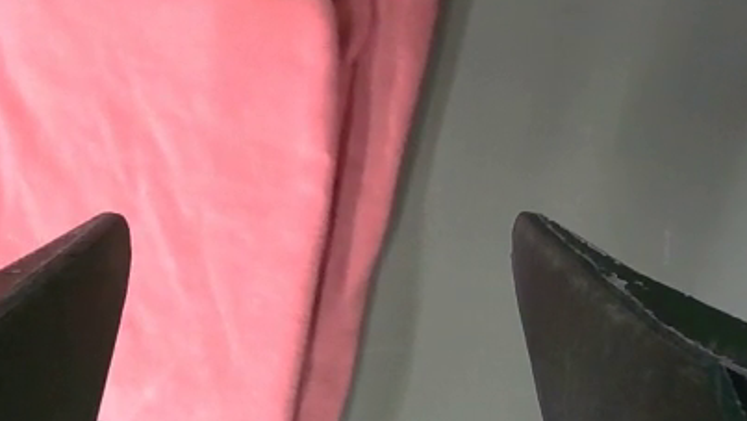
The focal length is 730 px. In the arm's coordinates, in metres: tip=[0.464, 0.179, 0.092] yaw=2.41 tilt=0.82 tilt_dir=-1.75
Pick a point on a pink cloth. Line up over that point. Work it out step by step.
Pink cloth: at (88, 30)
Spot straight below the gripper: (443, 158)
Offset right in the picture ≈ -0.102 m
Offset up in the picture ≈ 0.036 m
Picture right, in the arm's axes = (cos(yaw), sin(yaw)) = (cos(2.41), sin(2.41)) = (-0.744, 0.668)
Picture up, in the arm's axes = (-sin(yaw), cos(yaw)) = (-0.668, -0.744)
Move = offset right × picture right + offset up × picture up = -0.102 × (-0.744, 0.668) + 0.036 × (-0.668, -0.744) = (0.052, -0.095) m
Goal = tip + move = (0.464, 0.179) + (0.052, -0.095) = (0.516, 0.084) m
Length of the move = √(0.052² + (-0.095)²) = 0.108 m
Lined up already (within 0.02 m)? 0.108 ≥ 0.02, so no
